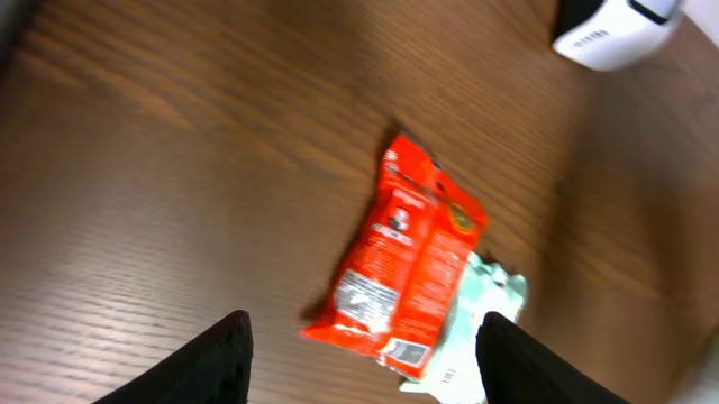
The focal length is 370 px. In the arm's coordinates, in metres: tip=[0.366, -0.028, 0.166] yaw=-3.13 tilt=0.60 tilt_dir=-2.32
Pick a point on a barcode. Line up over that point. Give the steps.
Barcode: at (406, 351)
Where the gripper would land: (252, 241)
Gap right in the image: about 0.109 m
Gap up in the image: about -0.087 m
Image right, in the arm's axes = (cos(yaw), sin(yaw)) = (cos(-3.13), sin(-3.13)) = (-1.000, -0.012)
Image up, in the arm's axes = (-sin(yaw), cos(yaw)) = (0.012, -1.000)
Move = gap right * image right + gap up * image up = 0.109 * (-1.000, -0.012) + (-0.087) * (0.012, -1.000) = (-0.110, 0.086) m
Target = tip + move = (0.366, -0.028) + (-0.110, 0.086) = (0.256, 0.058) m
Distance to move = sqrt((-0.110)^2 + 0.086^2) = 0.140 m
Lined up before moving (within 0.02 m)? 0.140 >= 0.02, so no
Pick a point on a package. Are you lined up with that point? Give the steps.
Package: at (380, 319)
Where the gripper would land: (252, 241)
Gap right in the image: about 0.082 m
Gap up in the image: about -0.055 m
Image right, in the arm's axes = (cos(yaw), sin(yaw)) = (cos(-3.13), sin(-3.13)) = (-1.000, -0.012)
Image up, in the arm's axes = (-sin(yaw), cos(yaw)) = (0.012, -1.000)
Move = gap right * image right + gap up * image up = 0.082 * (-1.000, -0.012) + (-0.055) * (0.012, -1.000) = (-0.083, 0.054) m
Target = tip + move = (0.366, -0.028) + (-0.083, 0.054) = (0.283, 0.026) m
Distance to move = sqrt((-0.083)^2 + 0.054^2) = 0.099 m
Lined up (within 0.02 m)? 0.099 >= 0.02, so no
